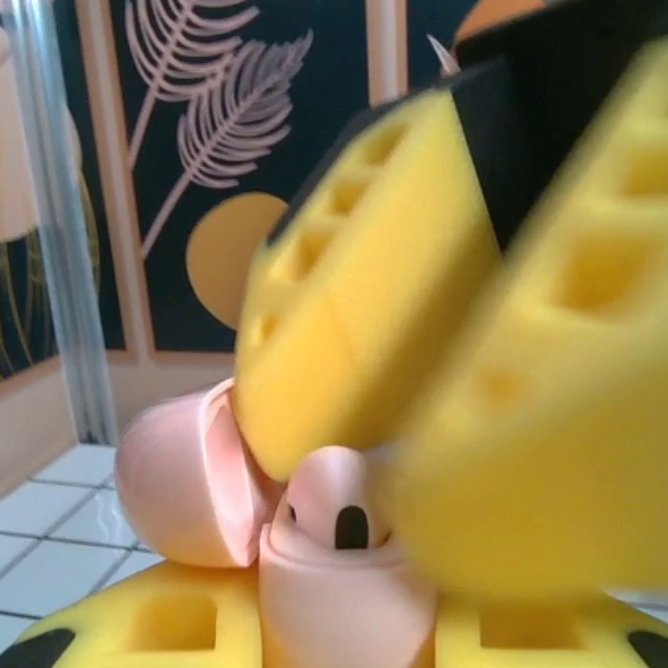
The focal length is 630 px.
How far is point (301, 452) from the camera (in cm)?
8.6
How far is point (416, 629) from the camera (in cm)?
6.2
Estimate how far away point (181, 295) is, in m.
0.815
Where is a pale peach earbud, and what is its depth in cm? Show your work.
Location: (330, 504)
Opposite edges: (313, 452), (344, 550)
Span in pixels = √((344 - 313)² + (550 - 452)²) = 103 px
Actual span ≈ 1.2 cm
Distance = focal length · actual span / span in pixels = 630 · 1.2 / 103 = 7.3 cm
